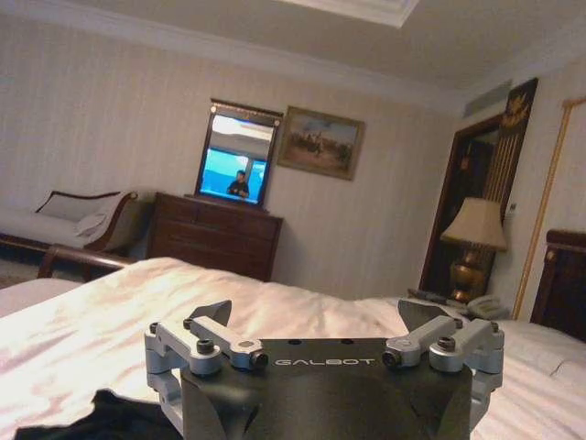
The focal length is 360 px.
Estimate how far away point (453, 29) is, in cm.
259.6
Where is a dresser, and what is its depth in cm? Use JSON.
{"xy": [204, 233], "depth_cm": 318.4}
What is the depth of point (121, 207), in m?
2.91
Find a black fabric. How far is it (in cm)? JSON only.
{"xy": [116, 417], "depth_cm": 53.4}
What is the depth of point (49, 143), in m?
3.54
